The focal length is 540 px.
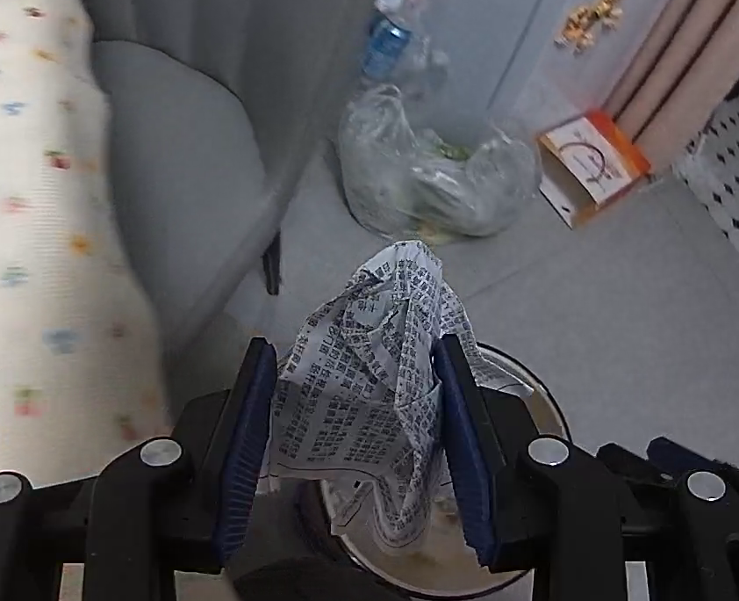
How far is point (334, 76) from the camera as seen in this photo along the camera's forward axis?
416mm

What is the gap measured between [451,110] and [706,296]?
82.8 cm

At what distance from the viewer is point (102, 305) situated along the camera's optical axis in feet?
0.451

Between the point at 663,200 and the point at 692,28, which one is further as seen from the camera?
the point at 663,200

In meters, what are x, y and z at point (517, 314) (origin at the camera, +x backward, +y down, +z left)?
(-1.035, 0.033, -0.289)

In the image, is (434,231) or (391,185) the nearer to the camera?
(391,185)

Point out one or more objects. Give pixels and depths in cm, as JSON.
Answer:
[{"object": "crumpled printed paper", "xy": [369, 401], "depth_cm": 11.6}]

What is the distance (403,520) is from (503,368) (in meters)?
0.410

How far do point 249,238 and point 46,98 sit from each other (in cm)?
33.6

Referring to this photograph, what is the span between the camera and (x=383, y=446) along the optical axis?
119 millimetres

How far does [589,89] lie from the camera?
108.6 cm

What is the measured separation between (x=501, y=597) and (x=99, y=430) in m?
0.874

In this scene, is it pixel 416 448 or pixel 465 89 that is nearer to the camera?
pixel 416 448

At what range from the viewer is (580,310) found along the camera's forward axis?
3.516 feet

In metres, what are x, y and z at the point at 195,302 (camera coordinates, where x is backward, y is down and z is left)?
(-0.448, 0.004, 0.149)

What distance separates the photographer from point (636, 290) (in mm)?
1133

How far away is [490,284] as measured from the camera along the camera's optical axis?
1.051m

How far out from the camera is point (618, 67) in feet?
3.566
